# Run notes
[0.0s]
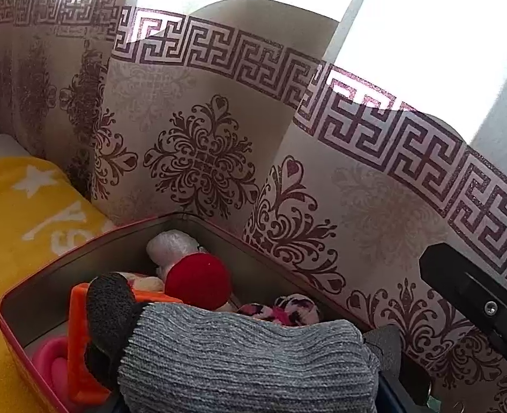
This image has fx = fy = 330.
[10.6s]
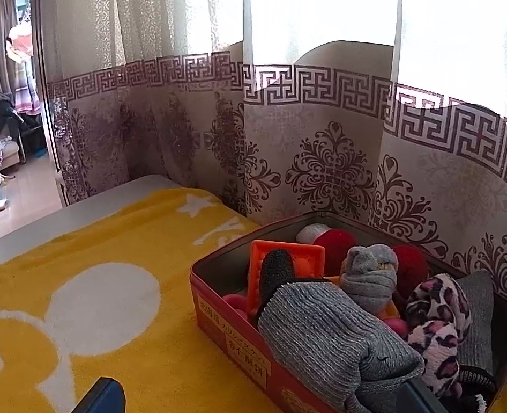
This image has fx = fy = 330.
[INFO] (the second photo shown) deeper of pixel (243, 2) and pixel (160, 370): Pixel (243, 2).
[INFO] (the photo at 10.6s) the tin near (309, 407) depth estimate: 17 cm.
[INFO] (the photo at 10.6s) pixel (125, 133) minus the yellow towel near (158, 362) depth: 42 cm.
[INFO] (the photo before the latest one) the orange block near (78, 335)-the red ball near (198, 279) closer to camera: The orange block.
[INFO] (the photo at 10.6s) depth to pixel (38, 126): 373 cm.
